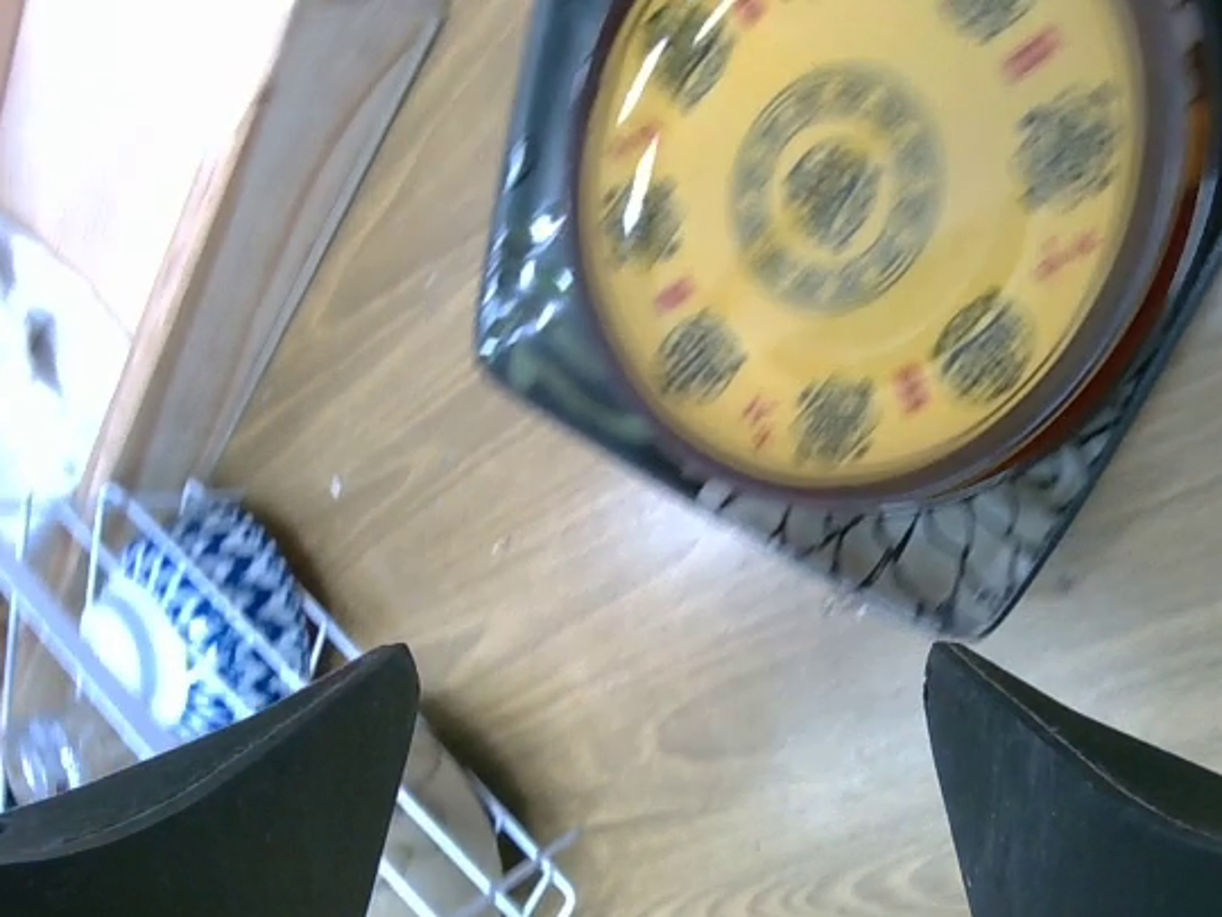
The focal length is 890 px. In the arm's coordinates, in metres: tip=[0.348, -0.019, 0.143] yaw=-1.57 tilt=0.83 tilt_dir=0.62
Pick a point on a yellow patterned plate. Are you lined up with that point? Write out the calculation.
Yellow patterned plate: pixel (874, 220)
Going straight down, the gripper lands at: (895, 542)
Error right in the picture ≈ -0.002 m
Error up in the picture ≈ 0.080 m
Picture right, in the arm's axes = (cos(yaw), sin(yaw)) = (cos(-1.57), sin(-1.57)) = (0.001, -1.000)
Picture up, in the arm's axes = (-sin(yaw), cos(yaw)) = (1.000, 0.001)
Move = error right × picture right + error up × picture up = -0.002 × (0.001, -1.000) + 0.080 × (1.000, 0.001) = (0.080, 0.002) m
Target = tip + move = (0.348, -0.019) + (0.080, 0.002) = (0.428, -0.017) m
Distance to move = √(0.080² + 0.002²) = 0.080 m
Lined up (within 0.02 m)? 0.080 ≥ 0.02, so no
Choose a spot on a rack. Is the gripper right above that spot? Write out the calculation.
Rack: pixel (532, 900)
Going straight down, the gripper lands at: (895, 542)
Error right in the picture ≈ -0.141 m
Error up in the picture ≈ -0.160 m
Picture right, in the arm's axes = (cos(yaw), sin(yaw)) = (cos(-1.57), sin(-1.57)) = (0.001, -1.000)
Picture up, in the arm's axes = (-sin(yaw), cos(yaw)) = (1.000, 0.001)
Move = error right × picture right + error up × picture up = -0.141 × (0.001, -1.000) + (-0.160) × (1.000, 0.001) = (-0.160, 0.141) m
Target = tip + move = (0.348, -0.019) + (-0.160, 0.141) = (0.188, 0.122) m
Distance to move = √((-0.160)² + 0.141²) = 0.213 m
Lined up (within 0.02 m)? 0.213 ≥ 0.02, so no
